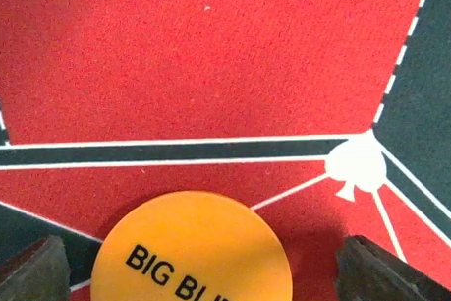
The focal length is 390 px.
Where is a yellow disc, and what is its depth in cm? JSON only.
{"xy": [193, 280], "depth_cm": 8.8}
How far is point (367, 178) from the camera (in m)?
0.096
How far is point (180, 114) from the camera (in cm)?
9.5
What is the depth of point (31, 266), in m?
0.080
